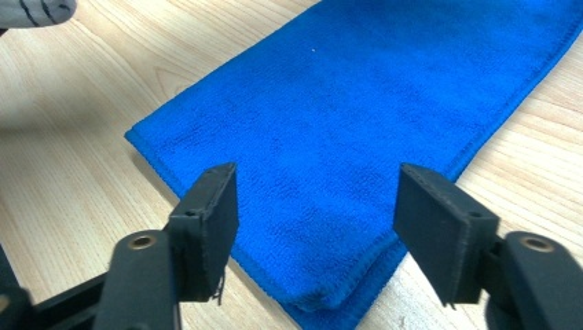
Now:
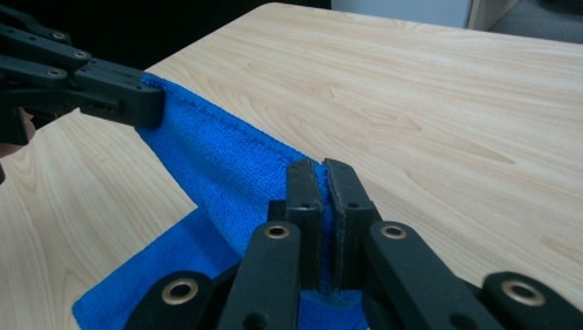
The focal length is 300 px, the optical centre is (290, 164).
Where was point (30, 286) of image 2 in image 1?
[118, 81]
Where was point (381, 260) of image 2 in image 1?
on the gripper
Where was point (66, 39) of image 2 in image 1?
moved
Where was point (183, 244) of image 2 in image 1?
[294, 41]
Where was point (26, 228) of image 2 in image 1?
[86, 37]
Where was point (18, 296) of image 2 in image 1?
[108, 89]
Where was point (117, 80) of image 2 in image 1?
moved
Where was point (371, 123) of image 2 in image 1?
out of view
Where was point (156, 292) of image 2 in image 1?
on the gripper
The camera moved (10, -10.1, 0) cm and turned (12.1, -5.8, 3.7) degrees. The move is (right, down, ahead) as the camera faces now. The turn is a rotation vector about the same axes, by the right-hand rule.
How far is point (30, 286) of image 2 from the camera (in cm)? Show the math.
Match in image 1: (118, 81)
Lens distortion: small
Without the rotation = (118, 81) rotated by (-12.1, 5.8, -3.7) degrees = (158, 158)
Parallax in x = 158 - 30 = 128 px
Pixels from centre = 158 - 290 = -132 px
Depth = (focal length * move right - pixels from centre * move ahead) / parallax = (300 * 10 - (-132) * 0) / 128 = (3000 - 0) / 128 = 3000 / 128 = 23.4 cm
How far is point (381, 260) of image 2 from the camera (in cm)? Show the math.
Match in image 1: it moves with the camera, so can't triangulate
Depth ≈ 6.1 cm
